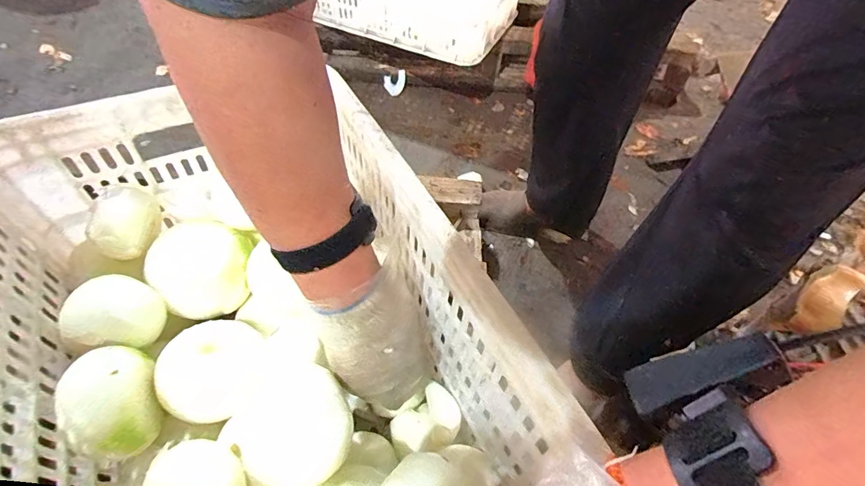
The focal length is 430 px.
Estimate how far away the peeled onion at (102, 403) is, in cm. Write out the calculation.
Endpoints: (109, 345), (109, 460)
Real size: about 10.3 cm
Size in pixels = 460 - 345 = 115 px
Depth = focal length * real size / size in pixels = 430 * 10.3 / 115 = 38.5 cm
